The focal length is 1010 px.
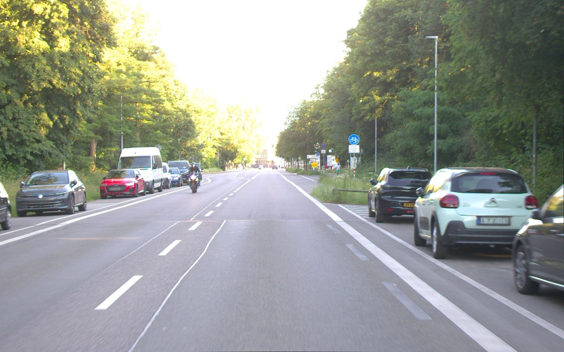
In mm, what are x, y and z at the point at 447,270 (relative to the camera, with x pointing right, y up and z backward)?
(2413, -1405, -14501)

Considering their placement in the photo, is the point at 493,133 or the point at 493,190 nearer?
the point at 493,190

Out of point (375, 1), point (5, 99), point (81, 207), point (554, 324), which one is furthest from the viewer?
point (375, 1)

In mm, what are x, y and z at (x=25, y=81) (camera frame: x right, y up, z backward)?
(-13761, 4904, -54409)

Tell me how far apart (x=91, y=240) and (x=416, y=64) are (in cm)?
5232

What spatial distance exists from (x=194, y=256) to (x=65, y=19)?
41107 mm

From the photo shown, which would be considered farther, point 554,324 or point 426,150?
point 426,150

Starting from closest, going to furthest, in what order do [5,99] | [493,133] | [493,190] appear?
1. [493,190]
2. [493,133]
3. [5,99]

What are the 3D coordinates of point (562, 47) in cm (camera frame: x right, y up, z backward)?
(721, 318, -2567)

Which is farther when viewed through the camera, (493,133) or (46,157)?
(46,157)

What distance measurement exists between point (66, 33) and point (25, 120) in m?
5.25

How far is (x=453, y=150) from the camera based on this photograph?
222 ft

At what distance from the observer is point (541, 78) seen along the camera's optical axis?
26038 millimetres

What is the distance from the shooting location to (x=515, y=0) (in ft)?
83.4

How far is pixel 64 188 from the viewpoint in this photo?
3197 cm

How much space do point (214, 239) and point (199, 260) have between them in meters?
3.97

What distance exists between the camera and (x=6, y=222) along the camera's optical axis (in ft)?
78.5

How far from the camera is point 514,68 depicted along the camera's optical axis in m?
25.3

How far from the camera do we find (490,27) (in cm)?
2450

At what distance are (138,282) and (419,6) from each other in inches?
2375

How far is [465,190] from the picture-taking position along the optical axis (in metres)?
15.8

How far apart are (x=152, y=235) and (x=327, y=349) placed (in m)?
12.7

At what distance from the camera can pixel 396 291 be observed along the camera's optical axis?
1199 centimetres
